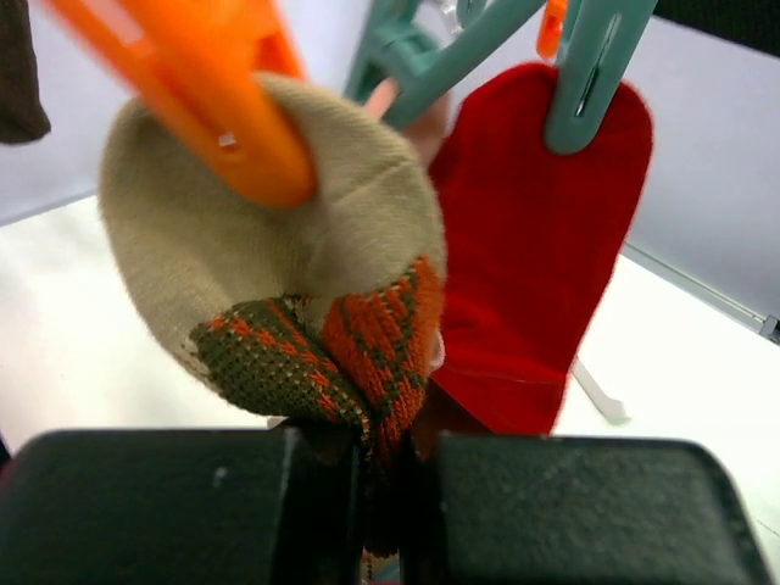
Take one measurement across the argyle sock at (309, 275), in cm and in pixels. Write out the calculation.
Real span ≈ 4.9 cm
Edges: (205, 383), (419, 164)
Span in the image = √((419 − 205)² + (383 − 164)²) = 306 px
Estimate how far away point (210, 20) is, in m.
0.061
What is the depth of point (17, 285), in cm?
42.7
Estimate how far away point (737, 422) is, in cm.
40.9
